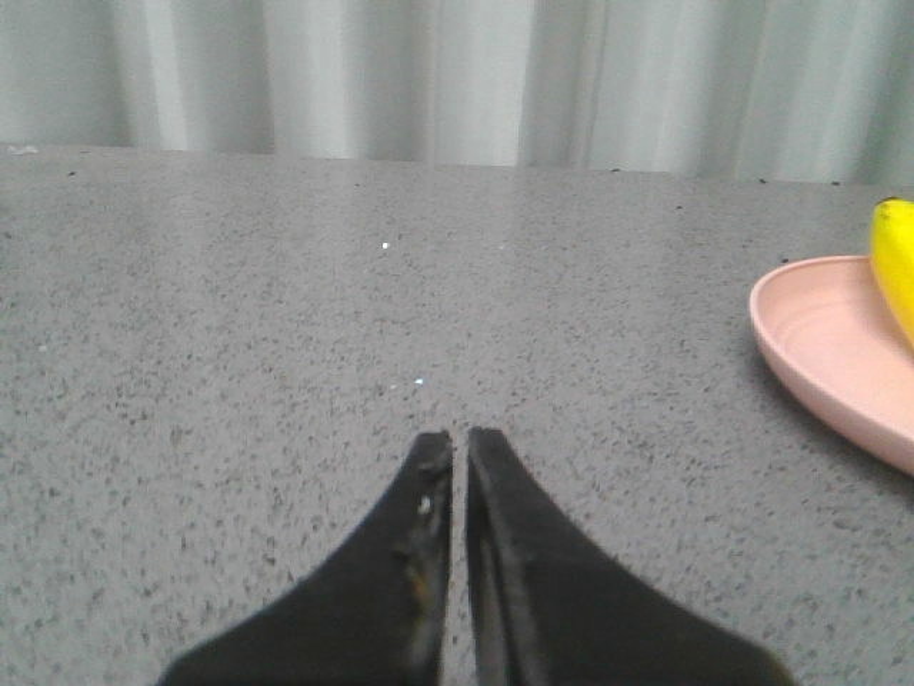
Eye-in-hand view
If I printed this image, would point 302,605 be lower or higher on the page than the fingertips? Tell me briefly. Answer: Point 302,605 is lower in the image.
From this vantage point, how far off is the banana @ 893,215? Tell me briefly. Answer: Depth: 33.8 cm.
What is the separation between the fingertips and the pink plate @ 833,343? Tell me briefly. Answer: It's 28.4 cm.
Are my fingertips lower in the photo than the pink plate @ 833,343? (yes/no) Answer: Yes.
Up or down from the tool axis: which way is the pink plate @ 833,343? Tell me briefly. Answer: Move the gripper down.
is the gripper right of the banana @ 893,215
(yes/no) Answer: no
